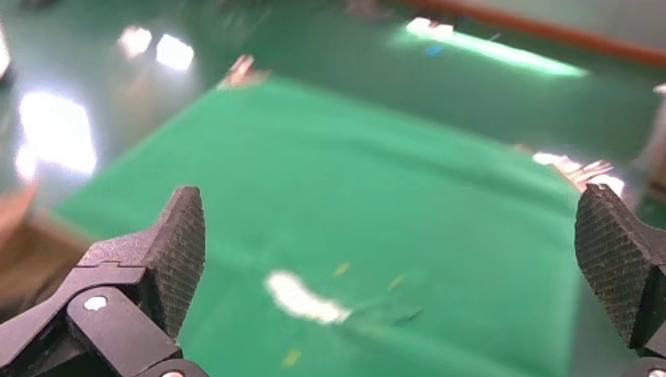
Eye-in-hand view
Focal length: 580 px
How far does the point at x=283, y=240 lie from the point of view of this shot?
Approx. 0.65 m.
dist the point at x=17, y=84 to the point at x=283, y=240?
Approx. 1.83 m.
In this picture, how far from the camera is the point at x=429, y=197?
Approx. 0.73 m.
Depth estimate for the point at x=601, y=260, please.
Approx. 0.14 m.
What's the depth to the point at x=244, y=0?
Approx. 2.88 m.
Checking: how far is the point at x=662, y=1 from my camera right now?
Approx. 2.34 m.
